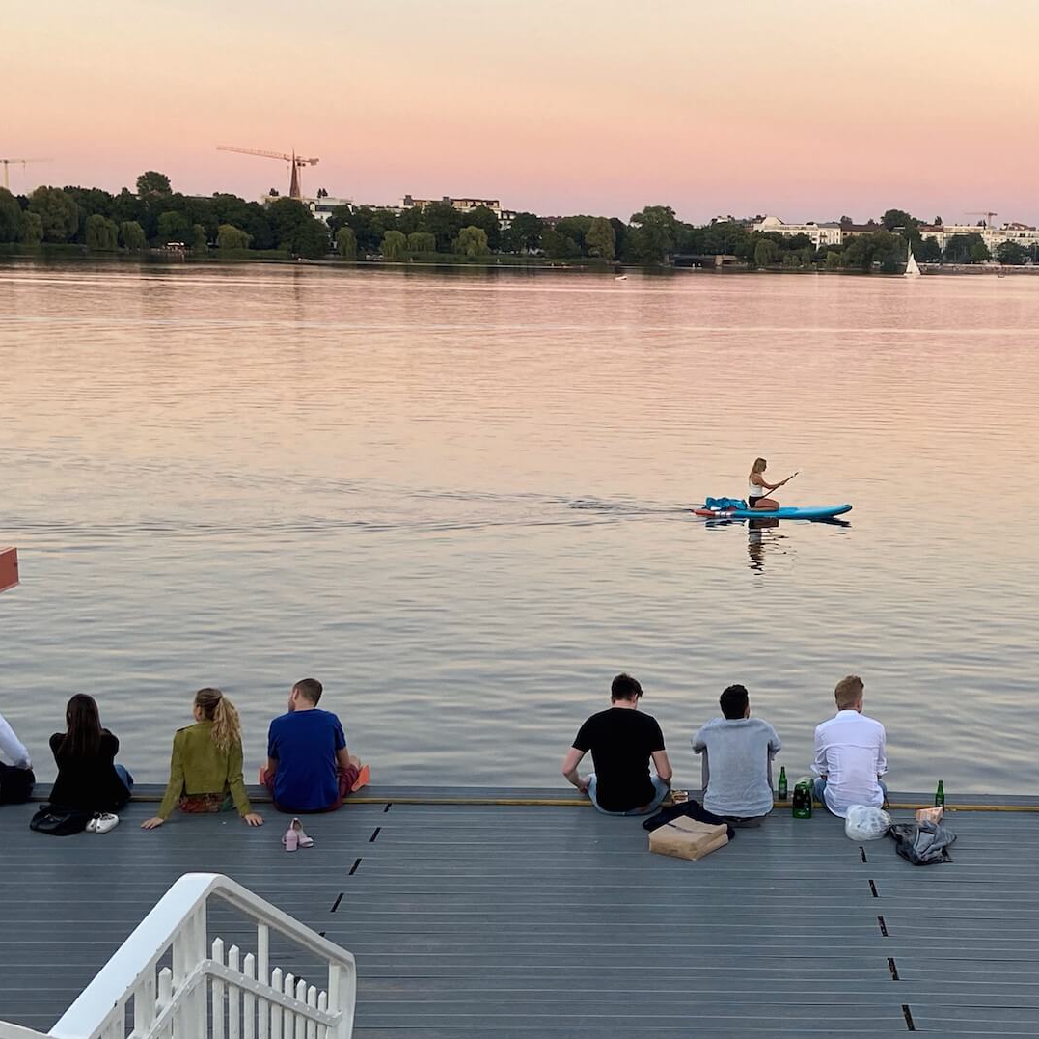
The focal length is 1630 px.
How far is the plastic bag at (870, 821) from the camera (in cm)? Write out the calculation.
Opposite edges: (844, 821), (891, 821)
True size ≈ 31.2 cm
Size in pixels = 891 − 844 = 47 px
Depth = focal length × true size ÷ size in pixels = 1630 × 31.2 ÷ 47 = 1082.0 cm
